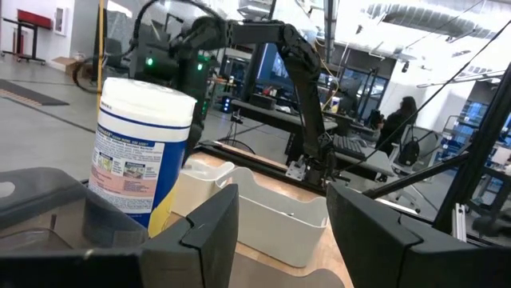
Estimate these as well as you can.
Measured sideways from the fingers, the position of the white bin at pixel (283, 222) is 0.027 m to the right.
In the wrist camera frame, the gripper points at the white bin at pixel (283, 222) by going down.
